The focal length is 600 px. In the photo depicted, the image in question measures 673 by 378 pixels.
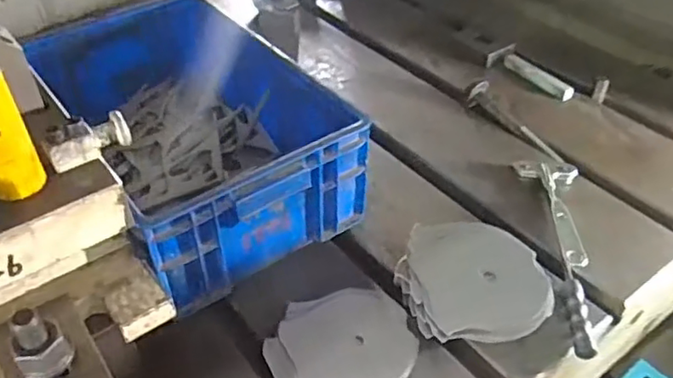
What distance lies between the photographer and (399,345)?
688 millimetres

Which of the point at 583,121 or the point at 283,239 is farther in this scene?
the point at 583,121

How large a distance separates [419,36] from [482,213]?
0.559 m

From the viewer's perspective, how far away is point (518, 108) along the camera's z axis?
110.9 centimetres

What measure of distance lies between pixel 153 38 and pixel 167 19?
1.59 inches

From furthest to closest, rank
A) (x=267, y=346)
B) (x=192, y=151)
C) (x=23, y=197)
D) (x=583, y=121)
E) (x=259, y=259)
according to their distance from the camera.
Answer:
(x=583, y=121), (x=192, y=151), (x=259, y=259), (x=267, y=346), (x=23, y=197)

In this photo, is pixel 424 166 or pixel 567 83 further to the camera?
pixel 567 83

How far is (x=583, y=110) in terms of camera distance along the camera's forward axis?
3.638 ft

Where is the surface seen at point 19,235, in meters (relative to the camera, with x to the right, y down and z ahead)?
(-0.287, 0.042, 0.530)

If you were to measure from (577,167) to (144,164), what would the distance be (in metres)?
0.676

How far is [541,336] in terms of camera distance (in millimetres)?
776

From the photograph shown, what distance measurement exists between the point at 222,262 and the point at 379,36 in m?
0.801

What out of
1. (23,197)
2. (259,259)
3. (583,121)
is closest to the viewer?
(23,197)

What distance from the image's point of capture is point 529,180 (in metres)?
0.949

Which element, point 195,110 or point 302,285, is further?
point 195,110

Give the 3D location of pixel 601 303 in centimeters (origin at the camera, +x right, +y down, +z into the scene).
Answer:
(35.1, 15.3, 80.5)

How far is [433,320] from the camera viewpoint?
0.665 meters

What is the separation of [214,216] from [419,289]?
9.85 inches

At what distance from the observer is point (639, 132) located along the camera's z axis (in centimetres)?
102.8

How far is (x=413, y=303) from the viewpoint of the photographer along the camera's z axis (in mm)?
702

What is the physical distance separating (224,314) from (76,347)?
249 millimetres

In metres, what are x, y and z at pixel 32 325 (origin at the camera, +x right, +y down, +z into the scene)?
(-0.254, 0.115, 0.488)

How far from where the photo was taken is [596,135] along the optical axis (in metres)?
1.060
